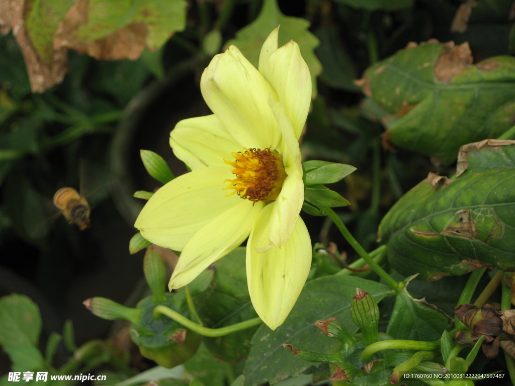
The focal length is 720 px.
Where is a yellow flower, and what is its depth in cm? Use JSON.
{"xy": [242, 178], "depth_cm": 19.1}
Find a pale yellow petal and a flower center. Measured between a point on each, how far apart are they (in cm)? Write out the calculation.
Pale yellow petal: pixel (278, 276), depth ≈ 17.2 cm
Flower center: pixel (256, 175), depth ≈ 18.6 cm
Offset across the image ≈ 2.5 cm
Depth offset = 18.6 - 17.2 = 1.4 cm
Distance = √(offset across the image² + depth offset²) = √(2.5² + 1.4²) = 2.9 cm
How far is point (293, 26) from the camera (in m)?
0.290
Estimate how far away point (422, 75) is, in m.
0.229
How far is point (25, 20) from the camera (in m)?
0.280
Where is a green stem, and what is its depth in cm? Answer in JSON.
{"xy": [205, 329], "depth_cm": 20.1}
